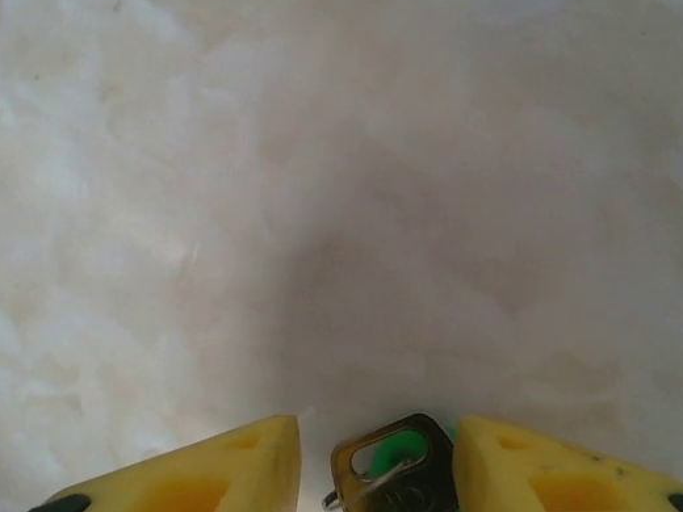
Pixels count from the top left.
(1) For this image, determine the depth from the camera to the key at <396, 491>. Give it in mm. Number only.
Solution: 98
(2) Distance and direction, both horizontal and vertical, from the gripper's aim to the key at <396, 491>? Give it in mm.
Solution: 3 to the right / 12 down
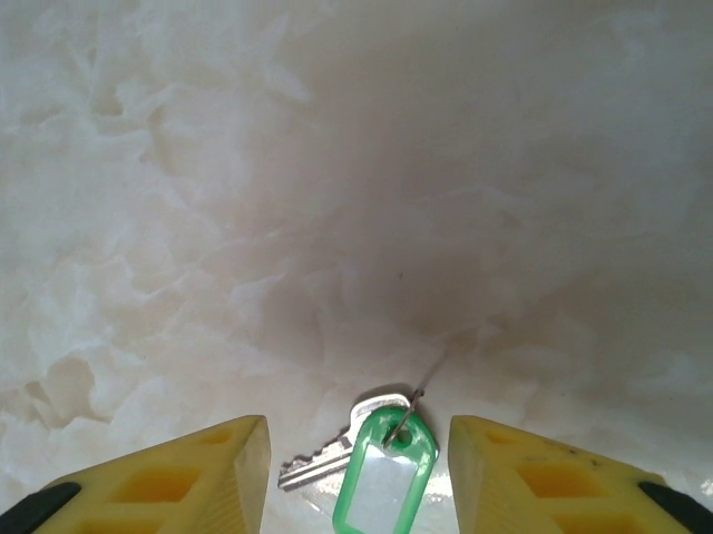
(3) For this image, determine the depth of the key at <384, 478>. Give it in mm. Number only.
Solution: 124
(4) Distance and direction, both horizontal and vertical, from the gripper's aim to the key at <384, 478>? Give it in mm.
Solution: 7 to the right / 34 down
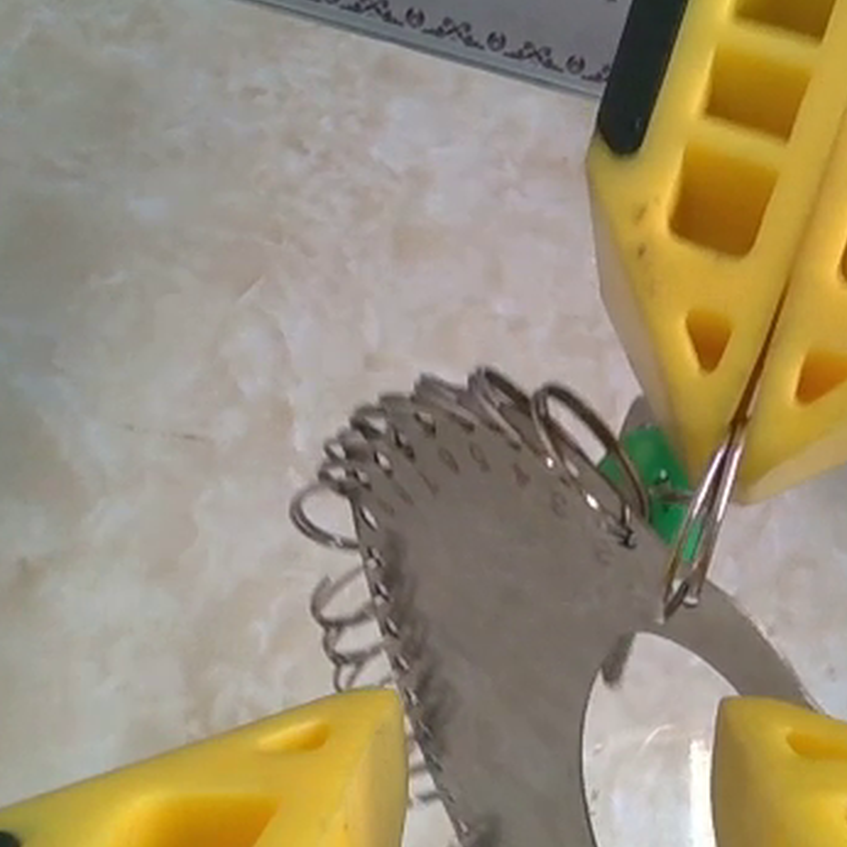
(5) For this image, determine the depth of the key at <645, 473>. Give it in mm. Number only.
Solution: 112
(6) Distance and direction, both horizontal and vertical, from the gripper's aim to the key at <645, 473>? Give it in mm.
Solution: 9 to the right / 14 up
